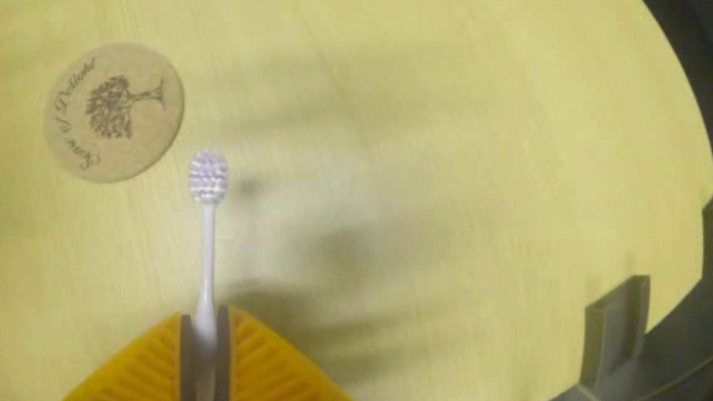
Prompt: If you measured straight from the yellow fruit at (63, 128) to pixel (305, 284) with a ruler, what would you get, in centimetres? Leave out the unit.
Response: no yellow fruit in this image

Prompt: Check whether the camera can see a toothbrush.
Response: yes

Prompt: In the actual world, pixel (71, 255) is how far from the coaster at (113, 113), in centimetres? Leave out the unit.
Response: 10.3

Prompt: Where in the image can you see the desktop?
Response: (400, 74)

